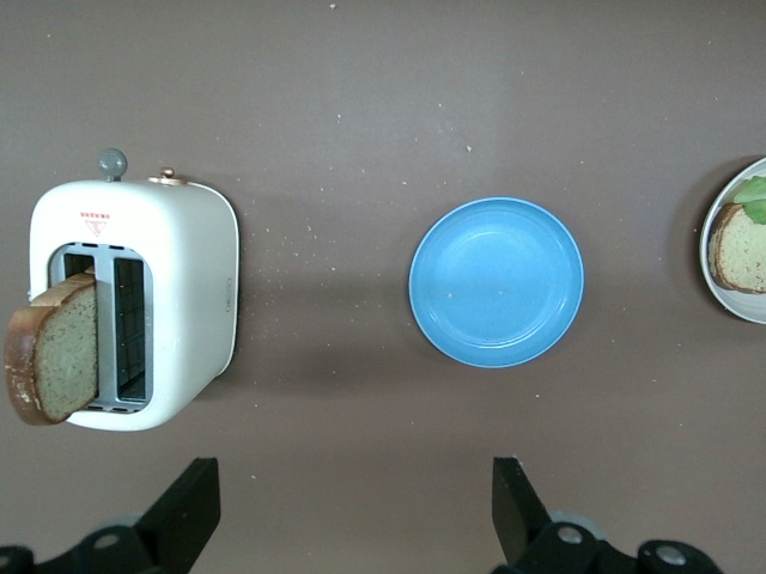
Between the toaster and the image centre, which has the smaller pixel x-coordinate, the centre or the object?
the object
Say the toaster is blown leftward. Does it drift toward the edge or the middle of the image?
the edge
